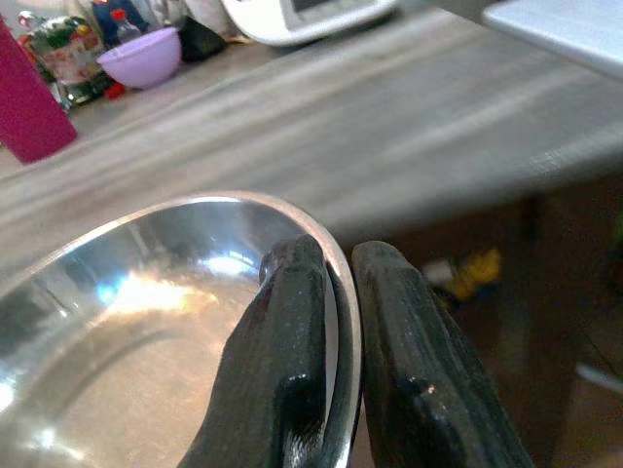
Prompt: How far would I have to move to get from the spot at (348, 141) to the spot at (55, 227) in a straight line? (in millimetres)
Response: roughly 267 mm

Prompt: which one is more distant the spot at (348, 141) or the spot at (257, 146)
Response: the spot at (257, 146)

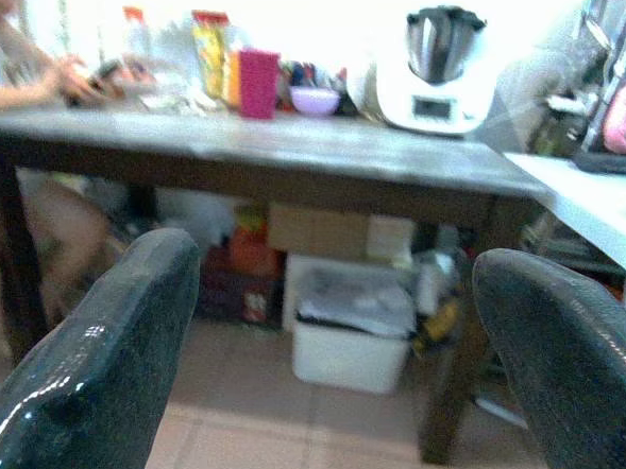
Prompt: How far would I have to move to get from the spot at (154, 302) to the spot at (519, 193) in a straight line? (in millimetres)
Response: roughly 756 mm

